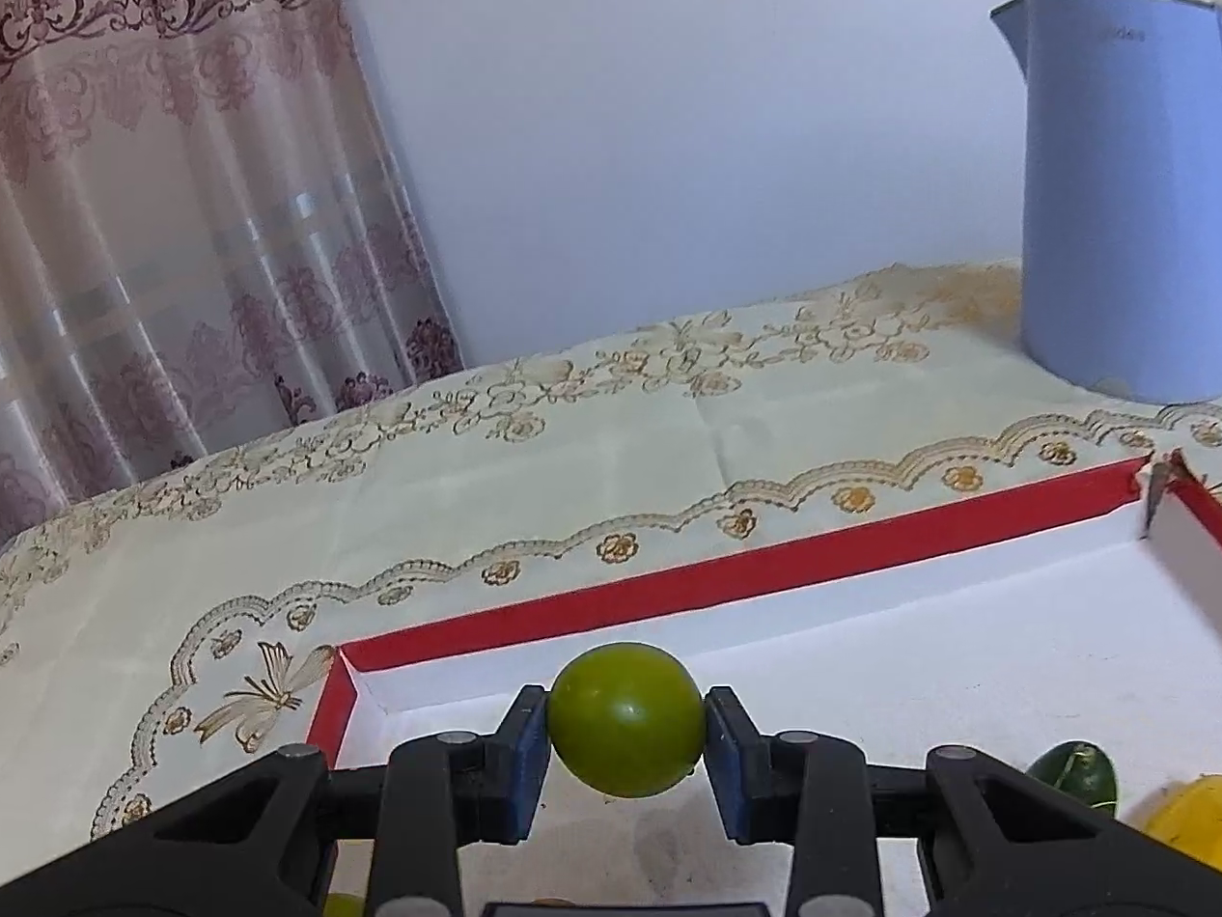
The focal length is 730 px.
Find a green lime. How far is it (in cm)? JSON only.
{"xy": [624, 708], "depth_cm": 13.2}
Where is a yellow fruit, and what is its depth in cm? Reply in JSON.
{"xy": [1213, 818], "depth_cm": 12.6}
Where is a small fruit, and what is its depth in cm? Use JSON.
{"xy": [1079, 770], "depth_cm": 13.9}
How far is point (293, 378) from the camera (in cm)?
104.1
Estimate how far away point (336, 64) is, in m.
0.958
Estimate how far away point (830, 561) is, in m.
0.236
